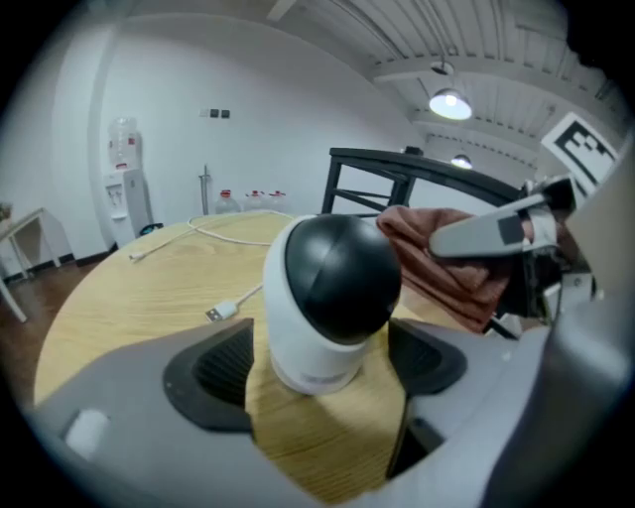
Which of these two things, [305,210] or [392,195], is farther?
[305,210]

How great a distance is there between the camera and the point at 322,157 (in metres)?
1.96

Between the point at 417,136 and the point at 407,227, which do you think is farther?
the point at 417,136

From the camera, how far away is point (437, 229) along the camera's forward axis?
126 mm

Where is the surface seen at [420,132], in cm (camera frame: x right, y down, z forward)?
(280.3, -327.1, 305.4)

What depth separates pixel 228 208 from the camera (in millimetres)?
1451

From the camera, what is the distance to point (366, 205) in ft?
2.13

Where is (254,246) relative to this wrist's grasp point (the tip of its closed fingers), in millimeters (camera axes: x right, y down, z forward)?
(-114, -59, 125)

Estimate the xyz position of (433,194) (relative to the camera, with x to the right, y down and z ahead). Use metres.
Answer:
(2.918, -1.410, 3.182)

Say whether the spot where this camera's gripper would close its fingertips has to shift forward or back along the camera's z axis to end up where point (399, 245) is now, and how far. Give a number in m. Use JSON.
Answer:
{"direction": "forward", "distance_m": 0.032}

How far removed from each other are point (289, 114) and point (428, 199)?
3.74 m

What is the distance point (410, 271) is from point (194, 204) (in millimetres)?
1883

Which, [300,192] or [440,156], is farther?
[440,156]

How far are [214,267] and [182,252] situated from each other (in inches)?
2.86

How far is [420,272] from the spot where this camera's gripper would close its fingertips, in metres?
0.10

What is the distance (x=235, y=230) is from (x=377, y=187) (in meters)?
3.26

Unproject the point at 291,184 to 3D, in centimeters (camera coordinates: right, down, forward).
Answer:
(-37.6, -88.1, 189.1)

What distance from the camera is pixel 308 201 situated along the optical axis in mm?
2186

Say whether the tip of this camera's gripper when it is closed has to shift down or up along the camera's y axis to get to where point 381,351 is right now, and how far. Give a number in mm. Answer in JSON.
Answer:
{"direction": "down", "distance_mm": 45}

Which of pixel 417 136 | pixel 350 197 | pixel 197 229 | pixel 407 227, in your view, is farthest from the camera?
pixel 417 136

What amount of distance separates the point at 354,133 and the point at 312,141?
845mm

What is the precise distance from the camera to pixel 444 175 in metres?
0.37

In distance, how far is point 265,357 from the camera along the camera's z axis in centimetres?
10.0

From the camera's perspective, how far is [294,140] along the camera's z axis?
1.61 meters

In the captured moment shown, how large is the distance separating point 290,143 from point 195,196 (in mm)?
1248

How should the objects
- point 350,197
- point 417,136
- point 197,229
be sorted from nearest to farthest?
point 197,229, point 350,197, point 417,136

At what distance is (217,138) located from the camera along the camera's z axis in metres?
1.12
